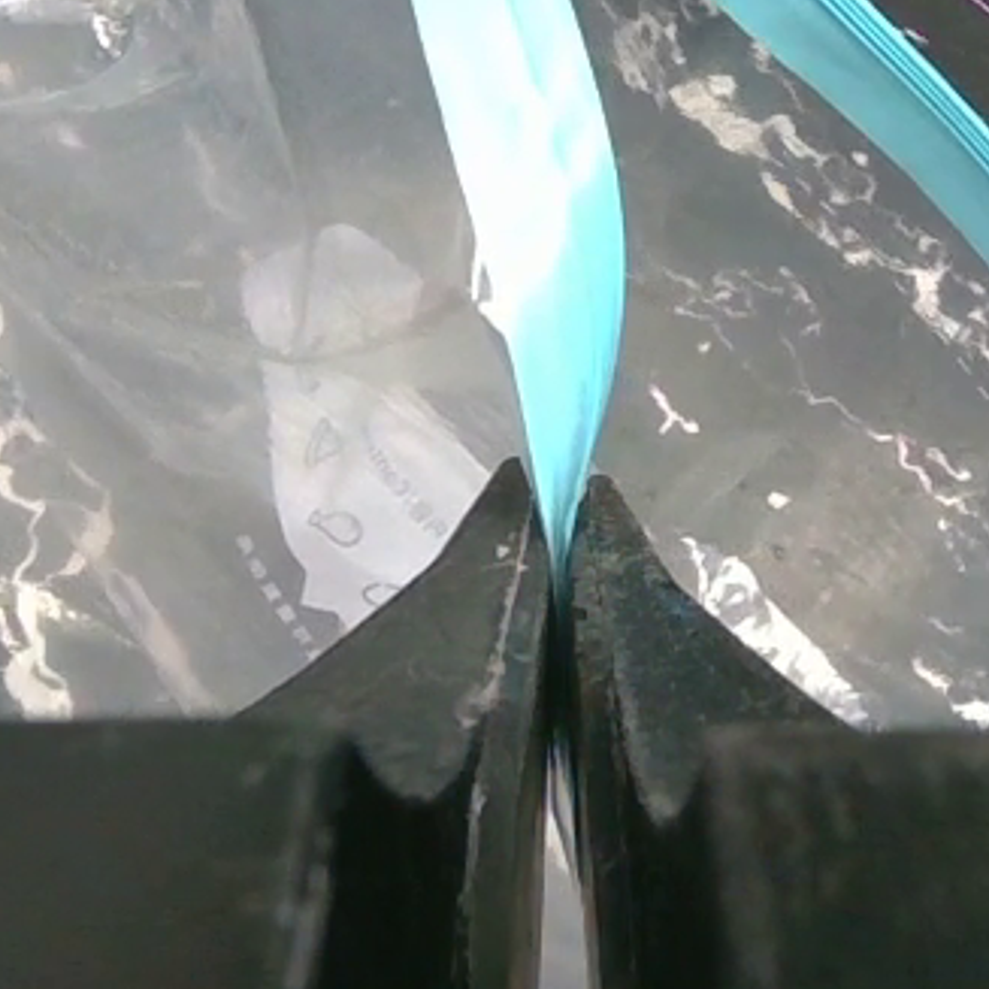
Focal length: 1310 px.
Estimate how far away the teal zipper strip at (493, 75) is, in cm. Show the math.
Actual span ≈ 1.5 cm
Edges: (436, 88), (587, 55)
Apparent span = √((587 − 436)² + (88 − 55)²) = 155 px
Depth = focal length × actual span ÷ apparent span = 1310 × 1.5 ÷ 155 = 12.7 cm
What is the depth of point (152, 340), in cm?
30.5
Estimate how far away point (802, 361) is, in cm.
34.1
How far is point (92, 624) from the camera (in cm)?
29.2
